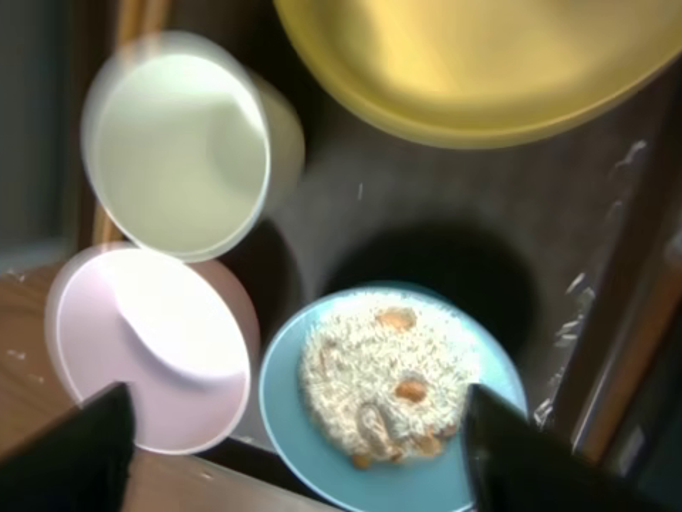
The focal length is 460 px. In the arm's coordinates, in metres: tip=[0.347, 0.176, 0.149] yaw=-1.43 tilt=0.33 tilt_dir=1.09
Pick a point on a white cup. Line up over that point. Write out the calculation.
White cup: at (193, 134)
Going straight down, the gripper lands at: (374, 253)
Gap right in the image ≈ -0.094 m
Gap up in the image ≈ 0.060 m
Image right, in the arm's axes = (cos(yaw), sin(yaw)) = (cos(-1.43), sin(-1.43)) = (0.140, -0.990)
Image up, in the arm's axes = (-sin(yaw), cos(yaw)) = (0.990, 0.140)
Move = gap right × image right + gap up × image up = -0.094 × (0.140, -0.990) + 0.060 × (0.990, 0.140) = (0.046, 0.101) m
New position = tip + move = (0.347, 0.176) + (0.046, 0.101) = (0.393, 0.277) m
Length of the move = √(0.046² + 0.101²) = 0.111 m
Lined up before moving (within 0.02 m)? 0.111 ≥ 0.02, so no
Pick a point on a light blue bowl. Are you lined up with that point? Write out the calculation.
Light blue bowl: at (421, 485)
Going straight down, the gripper lands at: (374, 253)
Gap right in the image ≈ 0.032 m
Gap up in the image ≈ -0.113 m
Image right, in the arm's axes = (cos(yaw), sin(yaw)) = (cos(-1.43), sin(-1.43)) = (0.140, -0.990)
Image up, in the arm's axes = (-sin(yaw), cos(yaw)) = (0.990, 0.140)
Move = gap right × image right + gap up × image up = 0.032 × (0.140, -0.990) + (-0.113) × (0.990, 0.140) = (-0.107, -0.048) m
New position = tip + move = (0.347, 0.176) + (-0.107, -0.048) = (0.240, 0.128) m
Length of the move = √((-0.107)² + (-0.048)²) = 0.117 m
Lined up (within 0.02 m)? 0.117 ≥ 0.02, so no
